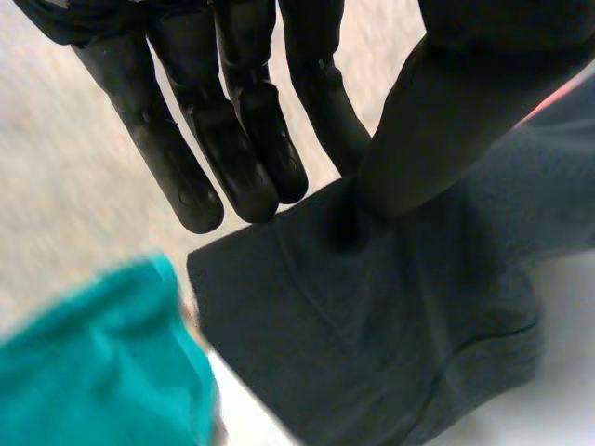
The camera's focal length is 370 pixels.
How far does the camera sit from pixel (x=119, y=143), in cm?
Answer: 61.6 cm
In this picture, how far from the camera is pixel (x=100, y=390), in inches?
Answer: 11.7 in
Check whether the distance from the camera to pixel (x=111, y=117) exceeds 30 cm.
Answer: yes
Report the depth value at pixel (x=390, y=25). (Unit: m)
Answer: 0.798 m
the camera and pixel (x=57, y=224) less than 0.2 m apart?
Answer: no
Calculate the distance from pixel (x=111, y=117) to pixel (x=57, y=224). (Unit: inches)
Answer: 7.8 in
